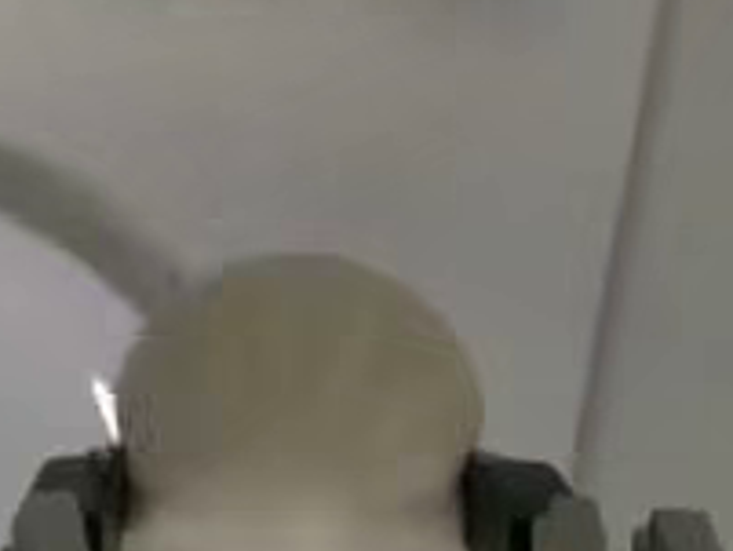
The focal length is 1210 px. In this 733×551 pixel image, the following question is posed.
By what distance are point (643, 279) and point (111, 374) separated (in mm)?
244

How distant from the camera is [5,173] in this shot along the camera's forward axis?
46.3cm

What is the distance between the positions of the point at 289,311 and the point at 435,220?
29.5 centimetres

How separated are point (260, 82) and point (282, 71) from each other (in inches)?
0.42

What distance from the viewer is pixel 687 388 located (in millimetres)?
570

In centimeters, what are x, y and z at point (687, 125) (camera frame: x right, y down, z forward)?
(14.4, -6.9, 56.7)

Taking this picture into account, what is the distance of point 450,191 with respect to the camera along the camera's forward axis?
0.53 meters

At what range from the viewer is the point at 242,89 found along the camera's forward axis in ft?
1.62

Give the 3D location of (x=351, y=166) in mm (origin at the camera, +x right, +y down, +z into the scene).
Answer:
(-8, -47, 512)

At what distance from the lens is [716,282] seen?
57.4 centimetres

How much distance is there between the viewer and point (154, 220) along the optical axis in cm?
48.4

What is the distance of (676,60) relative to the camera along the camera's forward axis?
1.854 feet

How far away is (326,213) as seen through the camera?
0.51m

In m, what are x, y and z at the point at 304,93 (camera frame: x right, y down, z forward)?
(-0.027, -0.077, 0.504)

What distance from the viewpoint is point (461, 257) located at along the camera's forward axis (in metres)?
0.53

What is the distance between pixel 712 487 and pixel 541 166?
0.17 metres
